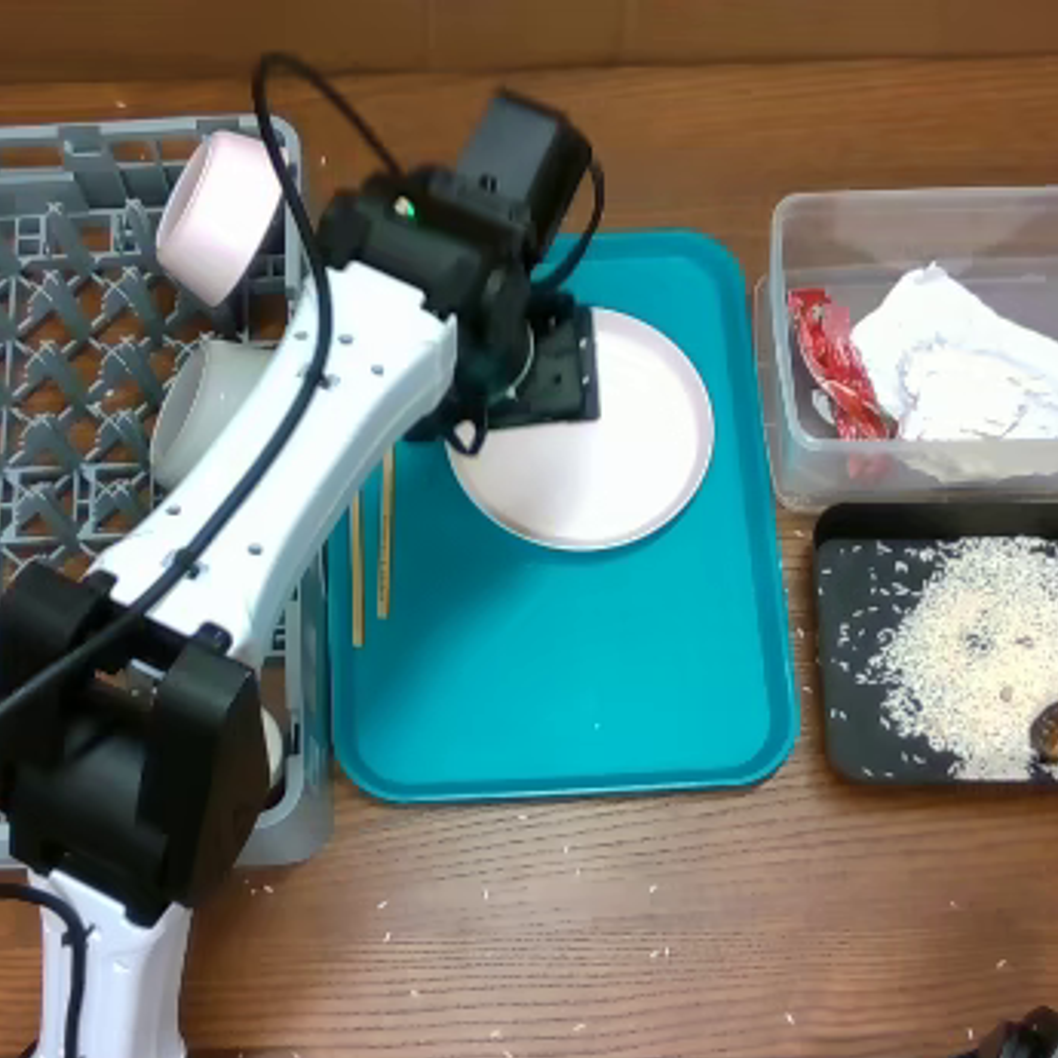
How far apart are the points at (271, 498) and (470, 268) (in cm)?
13.2
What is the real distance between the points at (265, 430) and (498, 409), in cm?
24.6
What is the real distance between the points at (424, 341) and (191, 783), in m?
0.194
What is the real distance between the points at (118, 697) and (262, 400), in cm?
12.8
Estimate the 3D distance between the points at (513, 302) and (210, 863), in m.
0.268
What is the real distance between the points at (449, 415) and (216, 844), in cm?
30.9
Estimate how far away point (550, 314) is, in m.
0.749
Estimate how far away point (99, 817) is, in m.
0.512
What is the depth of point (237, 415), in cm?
52.9
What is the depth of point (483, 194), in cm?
63.5
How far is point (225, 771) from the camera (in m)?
0.489
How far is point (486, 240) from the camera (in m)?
0.574
